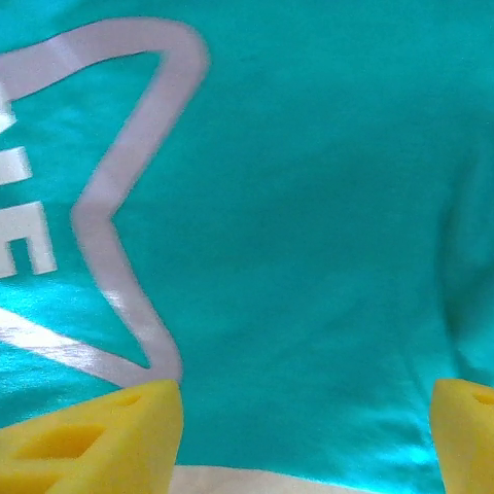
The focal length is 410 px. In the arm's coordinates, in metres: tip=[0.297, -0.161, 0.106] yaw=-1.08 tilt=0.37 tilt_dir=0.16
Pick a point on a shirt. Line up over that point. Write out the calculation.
Shirt: pixel (318, 206)
Spot straight below the gripper: (282, 322)
Error right in the image ≈ 0.013 m
Error up in the image ≈ 0.045 m
Image right, in the arm's axes = (cos(yaw), sin(yaw)) = (cos(-1.08), sin(-1.08)) = (0.471, -0.882)
Image up, in the arm's axes = (-sin(yaw), cos(yaw)) = (0.882, 0.471)
Move = error right × image right + error up × image up = 0.013 × (0.471, -0.882) + 0.045 × (0.882, 0.471) = (0.046, 0.010) m
New position = tip + move = (0.297, -0.161) + (0.046, 0.010) = (0.343, -0.151) m
Distance to move = √(0.046² + 0.010²) = 0.047 m
Already lined up (within 0.02 m)? 0.047 ≥ 0.02, so no
